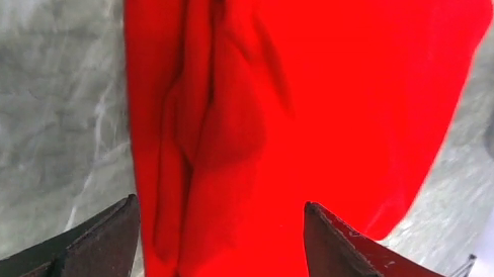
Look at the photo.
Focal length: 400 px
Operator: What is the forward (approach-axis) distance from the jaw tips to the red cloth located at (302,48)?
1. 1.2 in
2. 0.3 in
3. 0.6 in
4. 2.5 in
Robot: 4.
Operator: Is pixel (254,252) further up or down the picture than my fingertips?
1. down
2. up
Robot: 1.
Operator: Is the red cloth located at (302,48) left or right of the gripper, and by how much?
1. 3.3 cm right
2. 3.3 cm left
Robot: 1.
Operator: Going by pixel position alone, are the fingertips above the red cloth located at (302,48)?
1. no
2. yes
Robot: 1.
